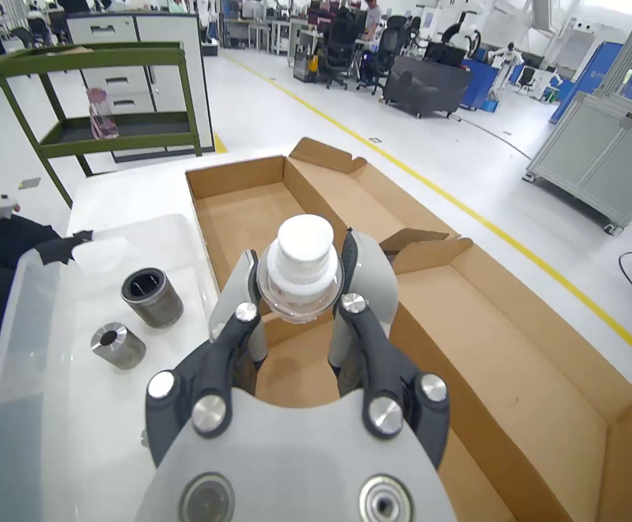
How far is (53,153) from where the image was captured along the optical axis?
2.938 ft

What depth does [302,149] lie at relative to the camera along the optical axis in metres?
0.523

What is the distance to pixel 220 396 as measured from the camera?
0.061 meters

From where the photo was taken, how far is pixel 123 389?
0.262 m

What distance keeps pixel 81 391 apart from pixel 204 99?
6.329 ft

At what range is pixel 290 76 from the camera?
3.809 metres

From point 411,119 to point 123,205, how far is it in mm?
3323

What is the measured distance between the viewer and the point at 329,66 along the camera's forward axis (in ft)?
11.256

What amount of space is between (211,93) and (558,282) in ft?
12.292

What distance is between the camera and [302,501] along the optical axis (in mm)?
43

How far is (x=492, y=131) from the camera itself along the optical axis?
2983 mm

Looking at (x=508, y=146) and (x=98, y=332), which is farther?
(x=508, y=146)

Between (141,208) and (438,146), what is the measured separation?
2.740 metres

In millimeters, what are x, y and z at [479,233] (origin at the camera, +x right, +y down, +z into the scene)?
(1108, -121, 1482)

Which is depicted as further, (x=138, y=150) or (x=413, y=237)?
(x=138, y=150)

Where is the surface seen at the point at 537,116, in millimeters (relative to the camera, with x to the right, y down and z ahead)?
(4148, -2440, 3877)

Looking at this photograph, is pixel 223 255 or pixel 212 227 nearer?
pixel 223 255
